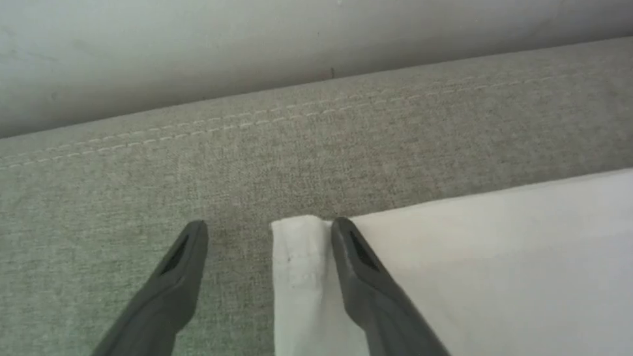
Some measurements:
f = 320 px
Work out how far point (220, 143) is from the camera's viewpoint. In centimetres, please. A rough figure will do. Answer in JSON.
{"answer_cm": 13}

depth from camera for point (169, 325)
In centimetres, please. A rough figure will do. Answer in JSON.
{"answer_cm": 7}

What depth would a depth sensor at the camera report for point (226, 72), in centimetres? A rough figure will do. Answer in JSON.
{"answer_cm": 21}

